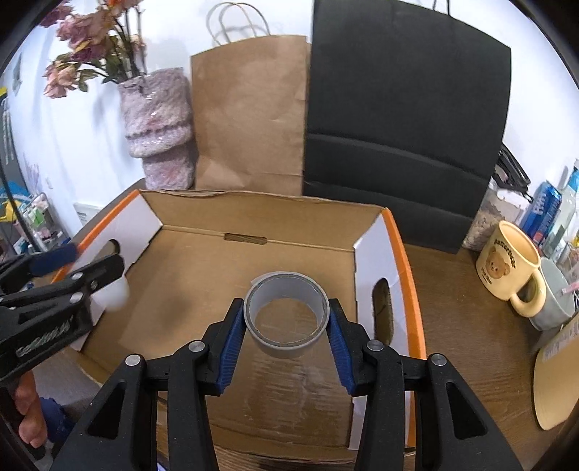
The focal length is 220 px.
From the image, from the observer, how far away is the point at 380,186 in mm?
253

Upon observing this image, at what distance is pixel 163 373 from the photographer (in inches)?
2.42

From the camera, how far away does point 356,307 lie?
21.1 centimetres

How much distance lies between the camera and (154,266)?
246 millimetres

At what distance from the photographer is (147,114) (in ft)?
0.837

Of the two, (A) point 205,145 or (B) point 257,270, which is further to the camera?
(A) point 205,145

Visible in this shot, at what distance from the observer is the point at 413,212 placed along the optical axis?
257 mm

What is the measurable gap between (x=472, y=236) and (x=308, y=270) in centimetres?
27.0

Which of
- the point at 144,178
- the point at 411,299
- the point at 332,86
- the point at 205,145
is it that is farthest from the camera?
the point at 144,178

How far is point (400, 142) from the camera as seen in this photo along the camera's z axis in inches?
8.32

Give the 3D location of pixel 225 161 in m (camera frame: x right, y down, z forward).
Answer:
(-0.100, -0.138, 0.340)

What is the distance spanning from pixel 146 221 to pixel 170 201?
0.049 meters

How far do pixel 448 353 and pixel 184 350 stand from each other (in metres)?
0.235

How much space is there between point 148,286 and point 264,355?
15.9 cm

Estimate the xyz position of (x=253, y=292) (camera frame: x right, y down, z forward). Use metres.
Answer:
(-0.017, 0.024, 0.114)

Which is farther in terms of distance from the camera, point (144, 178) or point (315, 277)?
point (144, 178)

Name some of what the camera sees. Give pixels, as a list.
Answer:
- cream bear mug [508,266]

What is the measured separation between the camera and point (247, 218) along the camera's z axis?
265 mm
